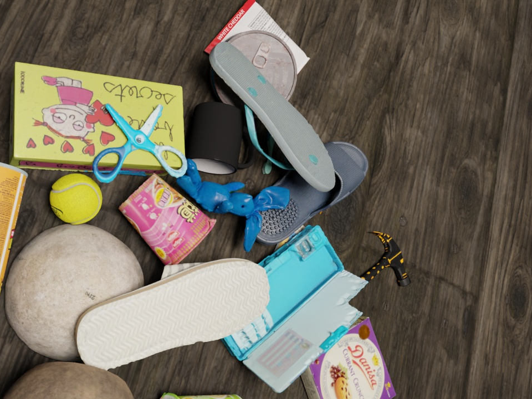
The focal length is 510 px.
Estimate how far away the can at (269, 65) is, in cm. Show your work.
Endpoints: (210, 71), (297, 71)
Actual size ≈ 13.6 cm
Size in pixels = 297 - 210 = 87 px
Depth = focal length * actual size / size in pixels = 510 * 13.6 / 87 = 79.7 cm
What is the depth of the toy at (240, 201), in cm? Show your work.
Endpoints: (187, 159), (262, 220)
Actual size ≈ 14.2 cm
Size in pixels = sqrt((262 - 187)^2 + (220 - 159)^2) = 97 px
Depth = focal length * actual size / size in pixels = 510 * 14.2 / 97 = 74.7 cm
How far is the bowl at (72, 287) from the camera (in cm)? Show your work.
Endpoints: (112, 234), (19, 338)
Actual size ≈ 17.6 cm
Size in pixels = sqrt((112 - 19)^2 + (338 - 234)^2) = 140 px
Depth = focal length * actual size / size in pixels = 510 * 17.6 / 140 = 64.1 cm
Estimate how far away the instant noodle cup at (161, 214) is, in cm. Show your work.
Endpoints: (138, 187), (195, 247)
Actual size ≈ 11.5 cm
Size in pixels = sqrt((195 - 138)^2 + (247 - 187)^2) = 83 px
Depth = focal length * actual size / size in pixels = 510 * 11.5 / 83 = 70.7 cm
